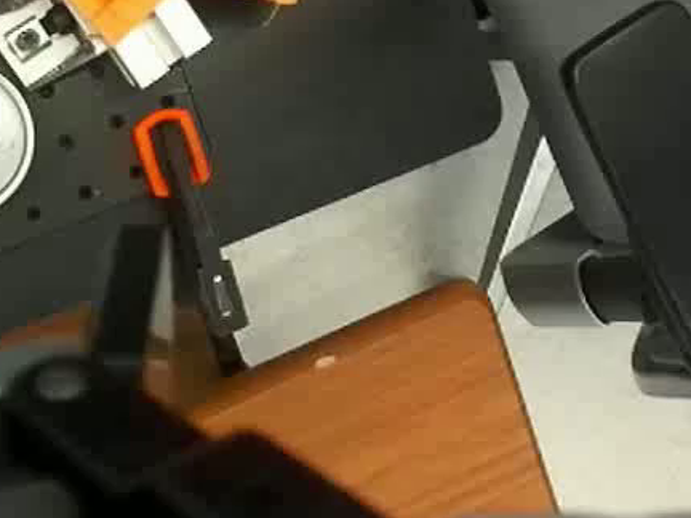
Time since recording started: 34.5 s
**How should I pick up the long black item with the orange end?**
Check that it isn't fastened to anything, then grip it firmly around its long black body and lift slowly.

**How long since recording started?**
34.5 seconds

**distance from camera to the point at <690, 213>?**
Depth: 64.1 centimetres.

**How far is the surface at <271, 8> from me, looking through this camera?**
I'd estimate 56.0 centimetres.

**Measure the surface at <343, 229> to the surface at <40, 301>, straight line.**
approx 77.2 centimetres

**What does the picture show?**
A downward view of a wood-grain surface beside a dark work surface, with a long black item with an orange end, pale floor in the gap, and dark grey and black furniture parts on the right.

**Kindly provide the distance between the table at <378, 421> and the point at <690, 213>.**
~20.1 centimetres

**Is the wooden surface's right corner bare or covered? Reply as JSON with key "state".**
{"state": "bare"}

